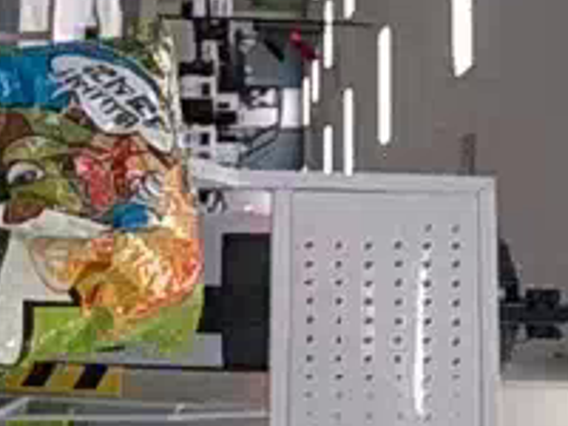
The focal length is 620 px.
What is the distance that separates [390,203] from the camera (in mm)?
548

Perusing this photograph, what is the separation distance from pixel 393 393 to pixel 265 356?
40.23 inches

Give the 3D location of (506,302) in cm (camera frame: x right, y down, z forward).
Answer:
(50.8, 20.7, 148.0)

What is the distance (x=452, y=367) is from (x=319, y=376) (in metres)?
0.11

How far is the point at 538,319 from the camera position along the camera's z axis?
1.45 meters

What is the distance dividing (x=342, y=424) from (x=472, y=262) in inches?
6.99

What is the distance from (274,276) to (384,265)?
96mm

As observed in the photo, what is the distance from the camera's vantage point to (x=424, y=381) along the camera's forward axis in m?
0.54

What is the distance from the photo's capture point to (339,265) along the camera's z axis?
54.2 centimetres

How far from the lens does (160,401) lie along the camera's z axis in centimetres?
214.2

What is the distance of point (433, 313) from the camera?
1.774 ft

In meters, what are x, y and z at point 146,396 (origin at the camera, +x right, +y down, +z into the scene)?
(-0.495, 0.656, 2.156)

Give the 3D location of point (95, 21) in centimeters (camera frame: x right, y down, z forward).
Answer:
(-53.4, -54.1, 168.3)

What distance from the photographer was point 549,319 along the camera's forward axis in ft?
4.75

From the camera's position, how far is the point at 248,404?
217.5 cm

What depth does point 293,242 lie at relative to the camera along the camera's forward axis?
21.18 inches
